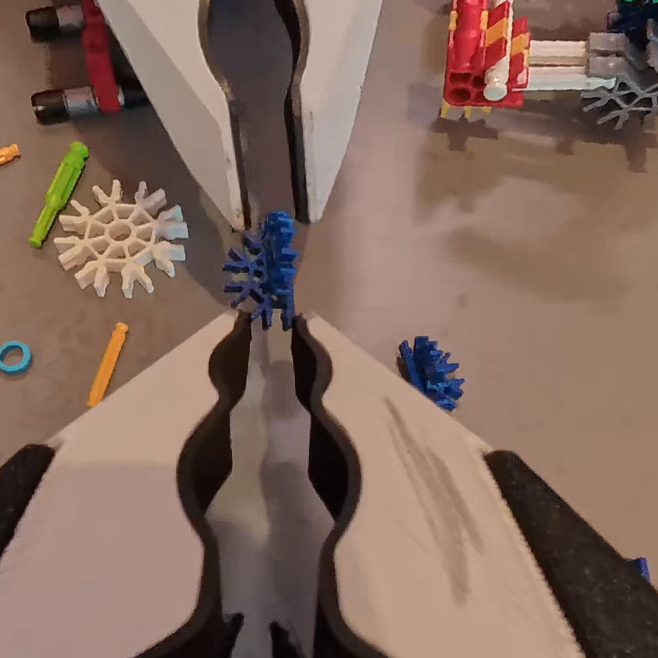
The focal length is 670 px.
Pixel <583, 552> is at a depth of 3.2 inches.
The camera depth at the white snowflake at <122, 235> is 7.9 inches.
The camera sees pixel <645, 214> at a depth of 8.7 inches.
In camera coordinates, pixel <171, 172> has a depth of 8.5 inches.
In this image, the depth of pixel <353, 294> is roughly 7.9 inches.
